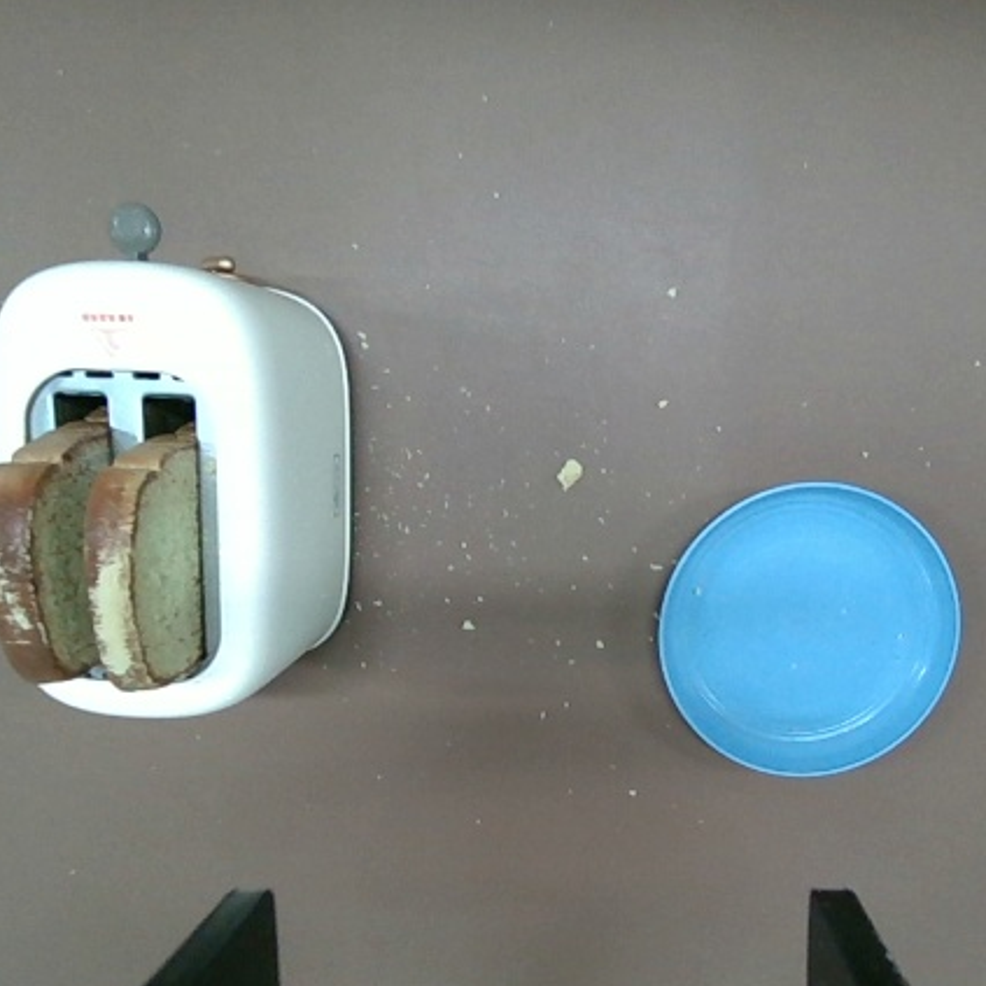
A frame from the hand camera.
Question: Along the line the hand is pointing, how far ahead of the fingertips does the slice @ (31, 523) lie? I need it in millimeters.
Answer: 207 mm forward.

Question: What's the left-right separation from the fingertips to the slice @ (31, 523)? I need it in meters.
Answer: 0.223 m to the left.

